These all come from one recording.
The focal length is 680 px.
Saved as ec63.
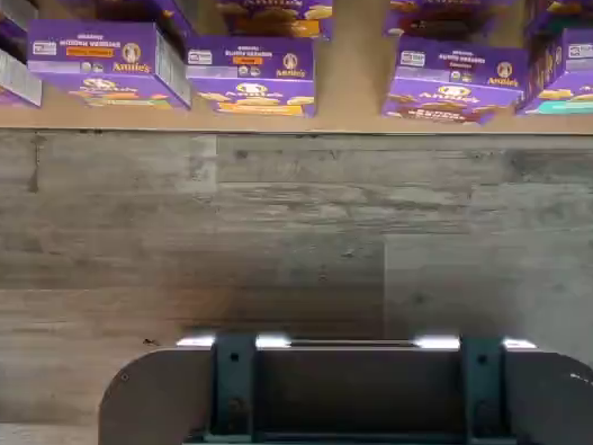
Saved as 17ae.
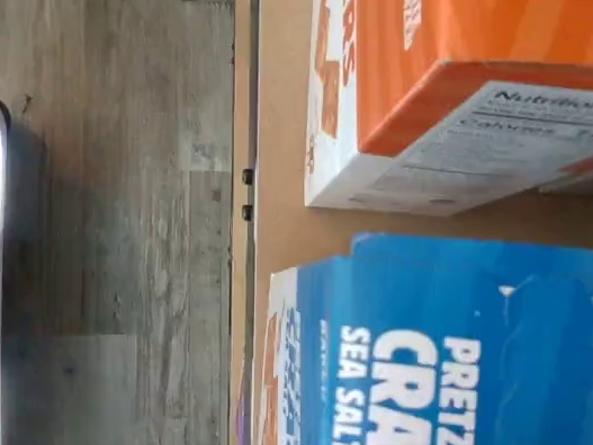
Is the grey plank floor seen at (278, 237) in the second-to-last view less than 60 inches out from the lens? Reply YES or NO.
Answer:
YES
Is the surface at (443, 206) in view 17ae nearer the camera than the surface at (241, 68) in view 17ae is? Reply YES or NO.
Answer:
YES
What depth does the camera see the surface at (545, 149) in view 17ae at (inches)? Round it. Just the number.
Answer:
7
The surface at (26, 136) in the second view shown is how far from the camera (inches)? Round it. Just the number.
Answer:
41
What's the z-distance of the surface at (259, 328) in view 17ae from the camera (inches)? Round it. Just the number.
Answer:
13
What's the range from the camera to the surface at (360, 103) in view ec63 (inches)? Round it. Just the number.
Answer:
37
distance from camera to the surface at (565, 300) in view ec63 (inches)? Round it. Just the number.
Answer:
39
